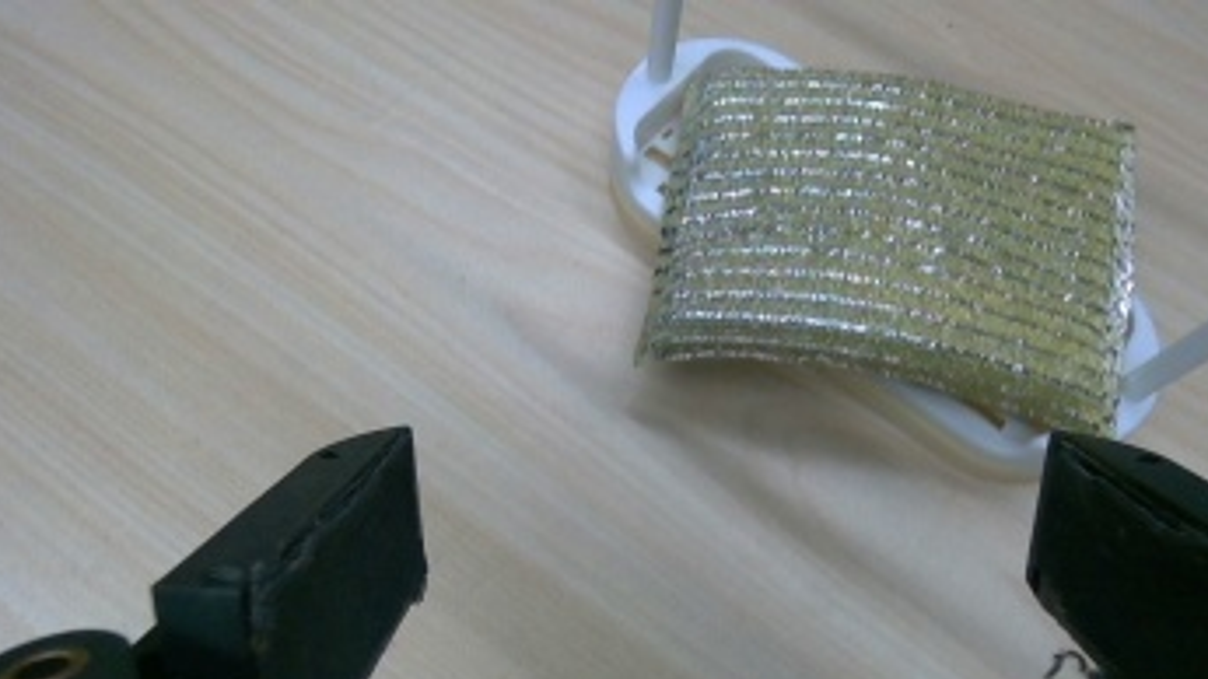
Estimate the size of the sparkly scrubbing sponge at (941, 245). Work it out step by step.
Physical span: about 11.7 cm
Opposite edges: (666, 200), (1129, 277)
Span in the image = sqrt((1129 - 666)^2 + (277 - 200)^2) = 469 px
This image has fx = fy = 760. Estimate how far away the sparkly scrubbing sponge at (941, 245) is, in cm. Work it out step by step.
Distance = focal length * physical span / span in the image = 760 * 11.7 / 469 = 19.0 cm
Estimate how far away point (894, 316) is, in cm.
17.8
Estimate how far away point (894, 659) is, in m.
0.192
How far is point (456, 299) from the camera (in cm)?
21.8
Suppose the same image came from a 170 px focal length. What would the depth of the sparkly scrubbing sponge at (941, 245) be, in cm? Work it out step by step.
Distance = focal length * physical span / span in the image = 170 * 11.7 / 469 = 4.2 cm
